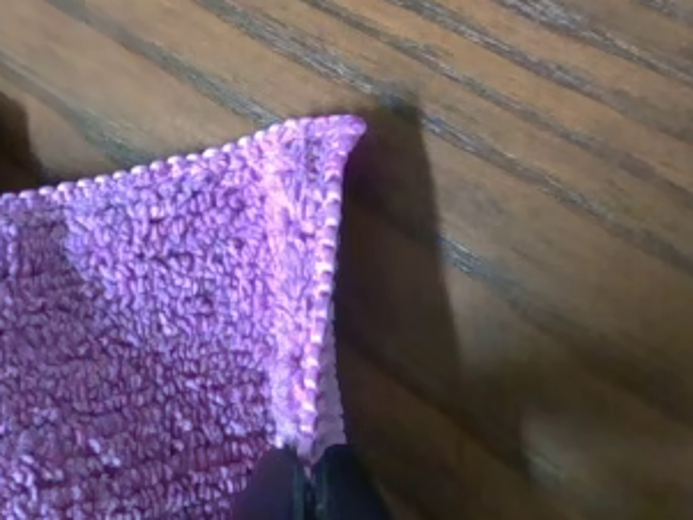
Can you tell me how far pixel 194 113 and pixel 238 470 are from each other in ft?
0.18

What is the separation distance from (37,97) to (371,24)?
0.06 m

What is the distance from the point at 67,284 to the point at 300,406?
0.127ft

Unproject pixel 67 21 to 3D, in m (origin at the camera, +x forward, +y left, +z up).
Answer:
(0.124, 0.048, 0.041)

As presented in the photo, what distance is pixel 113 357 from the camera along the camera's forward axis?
0.11m

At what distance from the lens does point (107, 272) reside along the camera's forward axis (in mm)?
108

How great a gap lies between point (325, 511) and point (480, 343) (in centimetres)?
4.0

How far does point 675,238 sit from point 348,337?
0.05 meters

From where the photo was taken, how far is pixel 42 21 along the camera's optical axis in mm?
125

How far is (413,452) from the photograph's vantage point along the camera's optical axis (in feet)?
0.36

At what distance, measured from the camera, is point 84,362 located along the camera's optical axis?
10.6 cm

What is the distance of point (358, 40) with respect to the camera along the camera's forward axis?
0.365ft

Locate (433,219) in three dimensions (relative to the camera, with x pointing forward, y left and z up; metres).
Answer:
(0.109, -0.012, 0.006)

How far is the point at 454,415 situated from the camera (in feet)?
0.36

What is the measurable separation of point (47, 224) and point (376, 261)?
49 mm

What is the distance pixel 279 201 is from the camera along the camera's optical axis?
0.11 meters

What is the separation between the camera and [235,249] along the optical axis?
10.9 cm

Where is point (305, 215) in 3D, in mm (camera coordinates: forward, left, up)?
(106, 6, 6)
